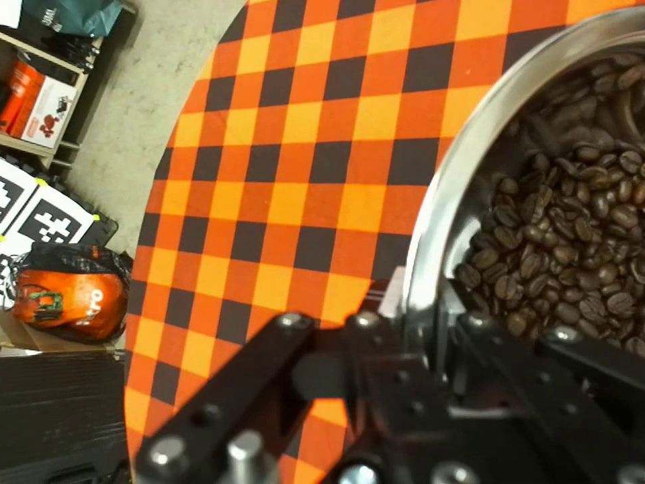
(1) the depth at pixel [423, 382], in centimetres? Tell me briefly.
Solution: Pixel [423, 382] sits about 9.6 cm away.
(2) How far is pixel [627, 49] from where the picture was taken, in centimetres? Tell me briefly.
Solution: About 16.3 cm from the camera.
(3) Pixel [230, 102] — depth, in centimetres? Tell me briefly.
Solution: 55.4 cm or so.
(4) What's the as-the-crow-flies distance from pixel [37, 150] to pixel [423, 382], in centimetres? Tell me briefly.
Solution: About 246.2 cm, straight-line.
